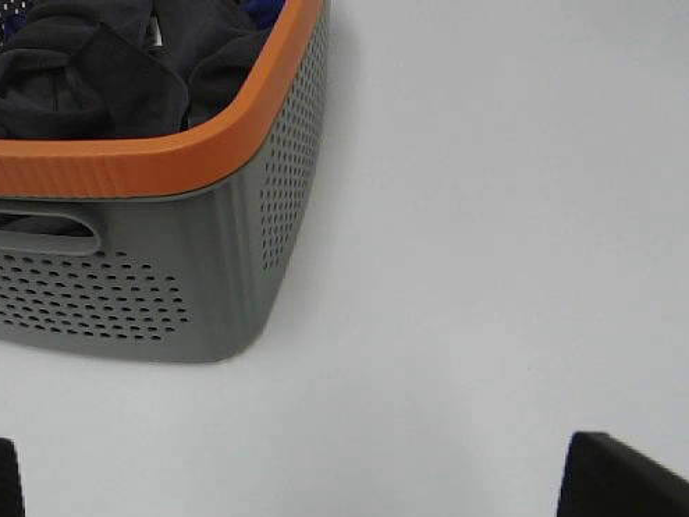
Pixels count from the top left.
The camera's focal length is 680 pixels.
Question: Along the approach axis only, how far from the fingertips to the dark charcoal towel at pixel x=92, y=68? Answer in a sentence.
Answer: The dark charcoal towel at pixel x=92, y=68 is 391 millimeters ahead.

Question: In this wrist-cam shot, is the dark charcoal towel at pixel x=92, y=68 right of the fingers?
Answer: no

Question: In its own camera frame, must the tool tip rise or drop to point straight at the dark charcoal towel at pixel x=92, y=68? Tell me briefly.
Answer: Needs to go up.

